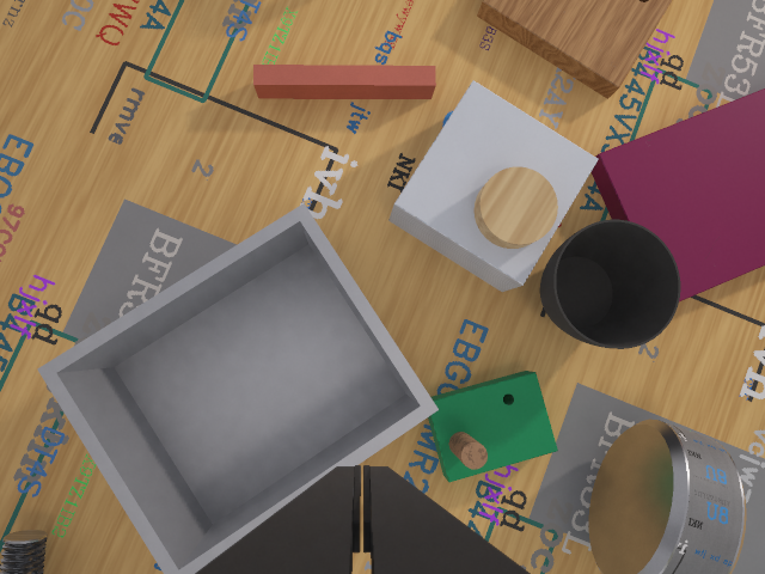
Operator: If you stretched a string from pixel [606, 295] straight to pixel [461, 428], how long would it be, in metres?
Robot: 0.12
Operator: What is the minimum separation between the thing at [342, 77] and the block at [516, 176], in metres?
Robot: 0.02
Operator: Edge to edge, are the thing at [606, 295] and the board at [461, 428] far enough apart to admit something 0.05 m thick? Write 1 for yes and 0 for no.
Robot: 0
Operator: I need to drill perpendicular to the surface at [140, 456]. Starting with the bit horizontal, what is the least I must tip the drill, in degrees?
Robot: 0
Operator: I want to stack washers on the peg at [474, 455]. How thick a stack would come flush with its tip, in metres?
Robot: 0.03
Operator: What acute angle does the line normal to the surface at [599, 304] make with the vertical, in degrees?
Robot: 0
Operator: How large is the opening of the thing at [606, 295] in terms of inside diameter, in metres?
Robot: 0.06
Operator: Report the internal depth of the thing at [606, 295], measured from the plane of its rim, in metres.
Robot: 0.05
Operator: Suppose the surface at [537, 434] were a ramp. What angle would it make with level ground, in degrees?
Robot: 0
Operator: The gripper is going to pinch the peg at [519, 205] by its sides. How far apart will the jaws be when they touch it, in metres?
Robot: 0.04
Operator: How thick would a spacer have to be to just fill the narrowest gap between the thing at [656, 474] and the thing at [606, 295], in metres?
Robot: 0.04
